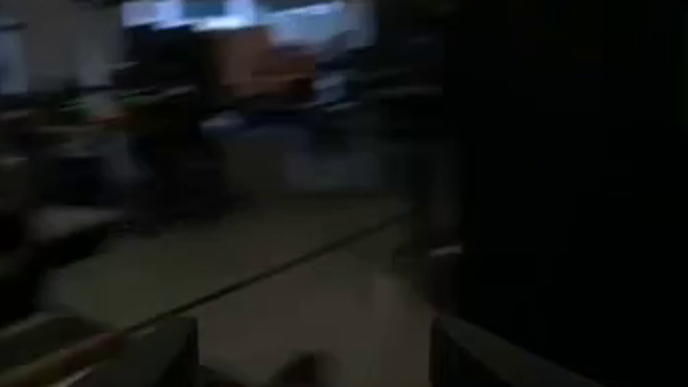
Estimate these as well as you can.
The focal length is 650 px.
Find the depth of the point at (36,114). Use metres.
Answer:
4.693
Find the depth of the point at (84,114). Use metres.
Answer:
4.781
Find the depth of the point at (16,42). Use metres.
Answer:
4.647
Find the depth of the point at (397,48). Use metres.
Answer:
3.191
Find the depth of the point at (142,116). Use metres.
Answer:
4.751
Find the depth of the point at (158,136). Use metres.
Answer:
4.785
